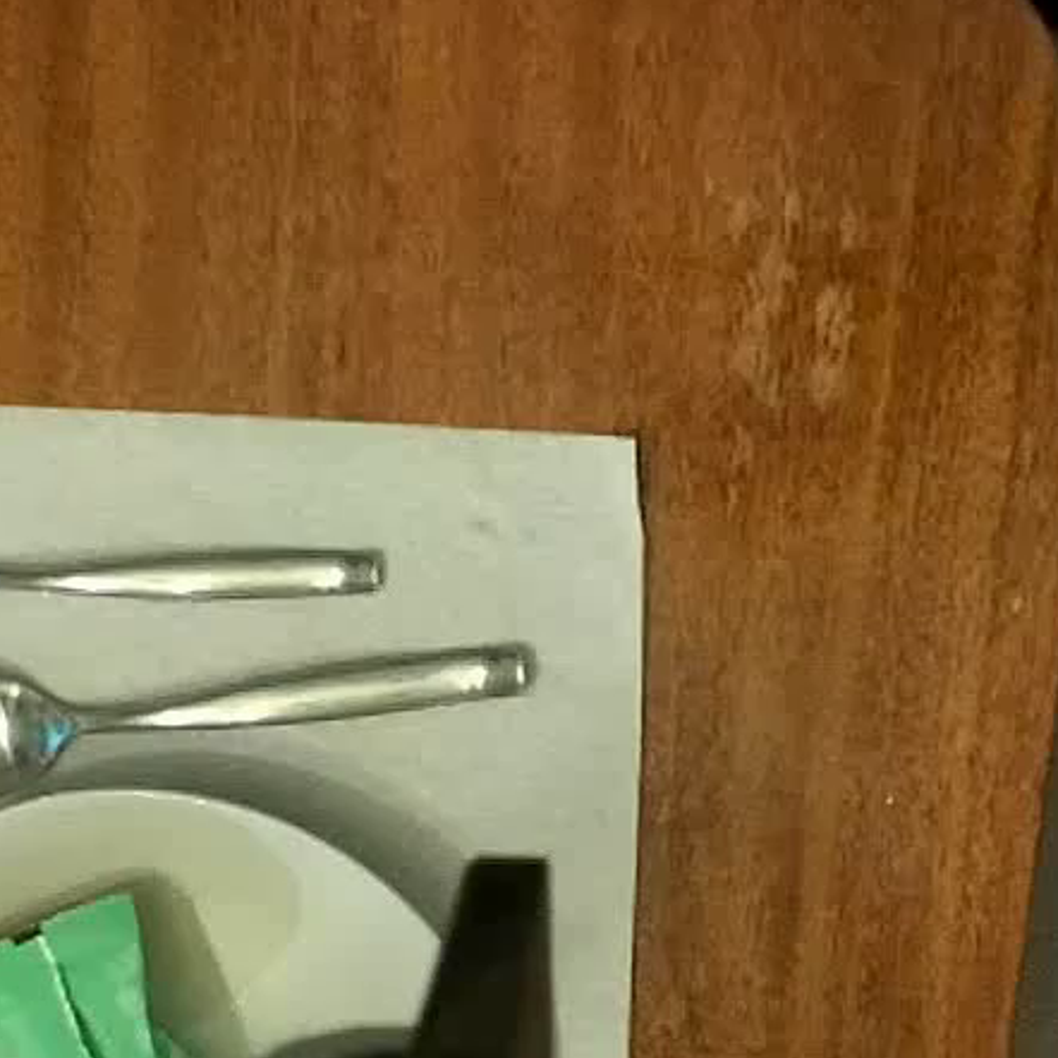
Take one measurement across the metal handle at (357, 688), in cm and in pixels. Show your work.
Actual span ≈ 13.8 cm
Endpoints: (89, 722), (535, 667)
Apparent span = √((535 − 89)² + (722 − 667)²) = 449 px
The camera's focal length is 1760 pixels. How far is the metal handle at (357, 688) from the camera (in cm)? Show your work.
Depth = focal length × actual span ÷ apparent span = 1760 × 13.8 ÷ 449 = 54.1 cm
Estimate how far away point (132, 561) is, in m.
0.529
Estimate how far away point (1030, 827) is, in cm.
53.9
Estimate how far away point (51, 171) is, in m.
0.505
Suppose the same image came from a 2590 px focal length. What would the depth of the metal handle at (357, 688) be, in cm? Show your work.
Depth = focal length × actual span ÷ apparent span = 2590 × 13.8 ÷ 449 = 79.6 cm
